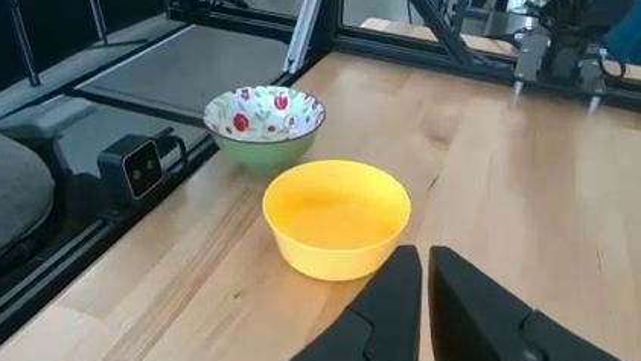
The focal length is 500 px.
Q: Does the spot at [122, 38] or the spot at [23, 305] sit farther from the camera?
A: The spot at [122, 38], I'd say.
Q: How far is the spot at [76, 303] from me, looking through this camera?
A: Roughly 0.341 m from the viewpoint.
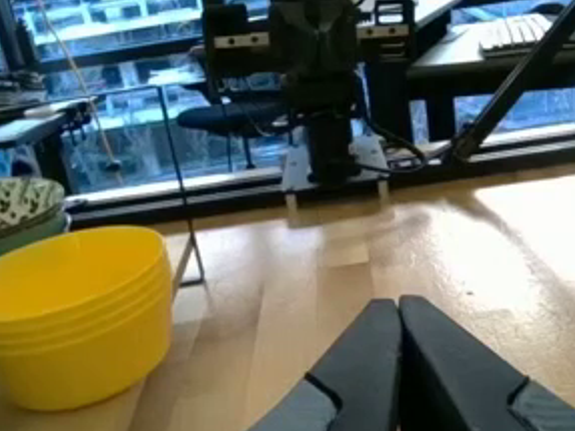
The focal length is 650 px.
Q: Does the spot at [243, 377] or the spot at [311, 279] sit farther from the camera?
A: The spot at [311, 279], I'd say.
Q: How far is the spot at [343, 399] from me, looking through this camera?
A: Roughly 0.068 m from the viewpoint.
